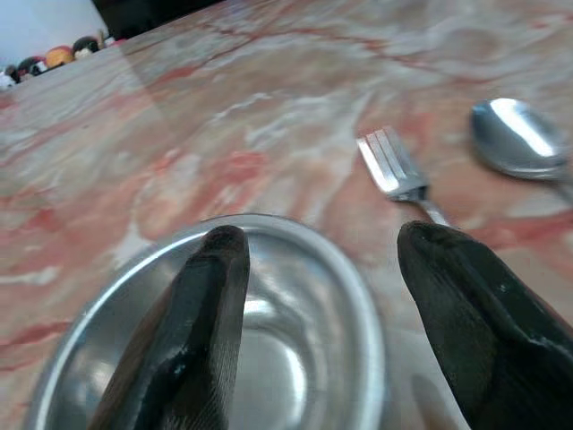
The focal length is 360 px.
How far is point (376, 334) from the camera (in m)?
0.107
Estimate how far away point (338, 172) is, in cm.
22.9
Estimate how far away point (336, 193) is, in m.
0.216
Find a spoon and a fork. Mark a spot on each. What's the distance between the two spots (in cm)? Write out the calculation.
Spoon: pixel (517, 140), depth ≈ 18.3 cm
Fork: pixel (393, 166), depth ≈ 21.2 cm
Gap in the image plane ≈ 5.6 cm
Depth gap = 21.2 - 18.3 = 2.9 cm
Distance = sqrt(gap in the image plane^2 + depth gap^2) = sqrt(5.6^2 + 2.9^2) = 6.3 cm
